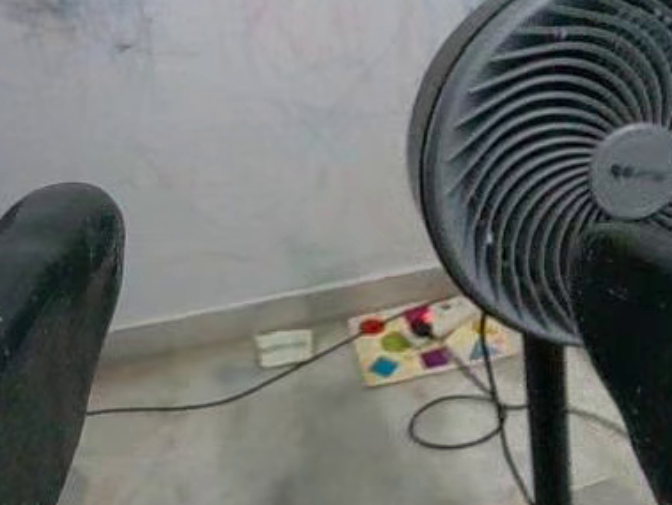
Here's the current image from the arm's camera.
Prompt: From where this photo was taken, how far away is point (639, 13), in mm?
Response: roughly 436 mm

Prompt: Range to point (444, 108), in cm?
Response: roughly 44.2 cm

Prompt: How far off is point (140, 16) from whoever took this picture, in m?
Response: roughly 1.108 m

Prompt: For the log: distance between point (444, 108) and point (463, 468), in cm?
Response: roughly 77.3 cm

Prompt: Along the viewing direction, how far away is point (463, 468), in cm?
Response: roughly 109.0 cm

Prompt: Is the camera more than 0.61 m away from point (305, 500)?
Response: yes

